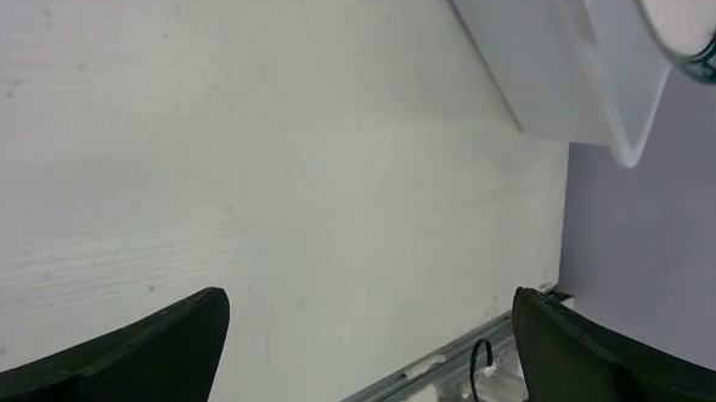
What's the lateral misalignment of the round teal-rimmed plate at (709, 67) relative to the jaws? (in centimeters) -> right 26.1
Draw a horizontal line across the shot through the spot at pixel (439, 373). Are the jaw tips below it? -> no
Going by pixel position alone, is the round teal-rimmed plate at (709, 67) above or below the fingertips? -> above
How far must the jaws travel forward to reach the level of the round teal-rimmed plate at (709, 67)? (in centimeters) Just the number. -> 26.1
